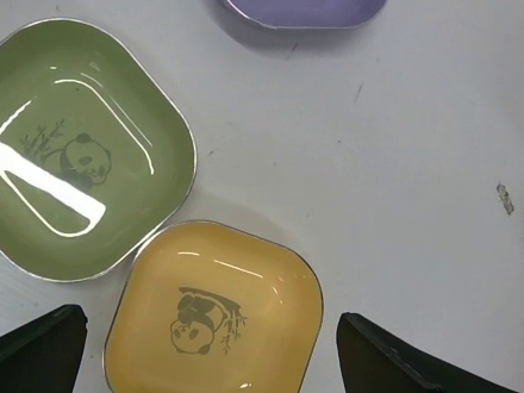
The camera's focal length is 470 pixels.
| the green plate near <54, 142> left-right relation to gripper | left |
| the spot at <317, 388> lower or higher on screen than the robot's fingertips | lower |
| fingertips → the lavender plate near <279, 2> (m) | 0.299 |
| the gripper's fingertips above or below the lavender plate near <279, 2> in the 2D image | below |
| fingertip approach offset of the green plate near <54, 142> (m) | 0.180 |
